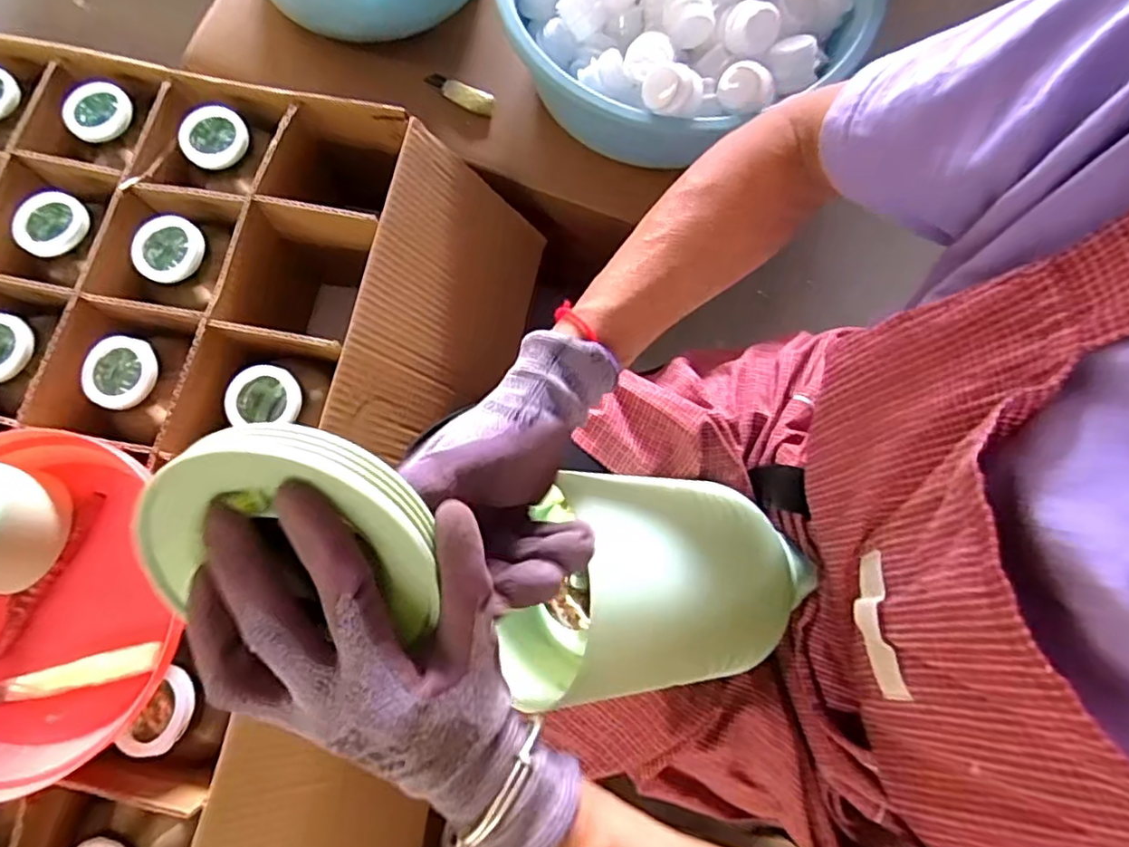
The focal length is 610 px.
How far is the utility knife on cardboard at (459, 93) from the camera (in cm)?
74.0
